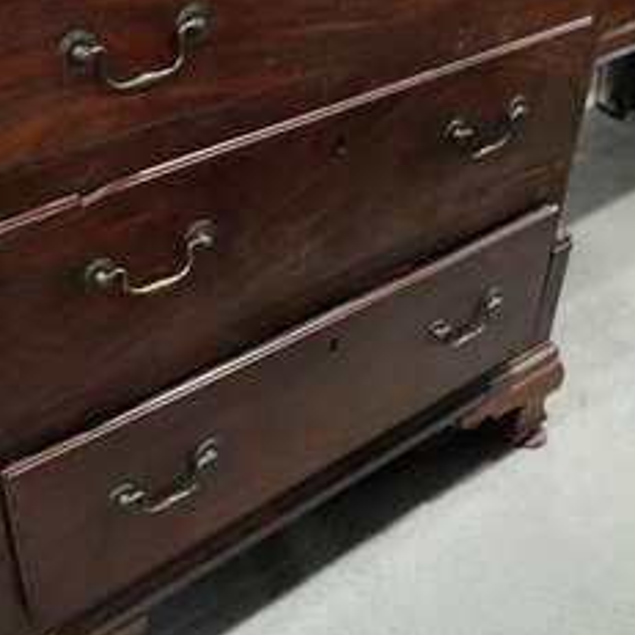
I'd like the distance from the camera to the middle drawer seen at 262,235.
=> 107.3 centimeters.
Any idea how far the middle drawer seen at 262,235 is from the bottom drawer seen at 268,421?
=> 23.7 centimeters.
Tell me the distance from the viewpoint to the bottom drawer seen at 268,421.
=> 120.1 centimeters.
